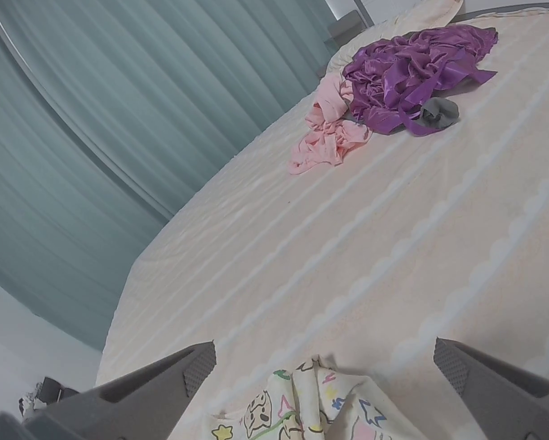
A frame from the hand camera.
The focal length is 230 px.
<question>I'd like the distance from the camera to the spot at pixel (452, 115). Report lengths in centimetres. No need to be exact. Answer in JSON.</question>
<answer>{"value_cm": 25}</answer>
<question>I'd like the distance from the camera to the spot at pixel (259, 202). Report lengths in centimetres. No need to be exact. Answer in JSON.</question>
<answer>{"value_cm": 53}</answer>
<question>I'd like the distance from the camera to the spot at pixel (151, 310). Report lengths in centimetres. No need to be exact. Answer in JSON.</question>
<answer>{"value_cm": 57}</answer>
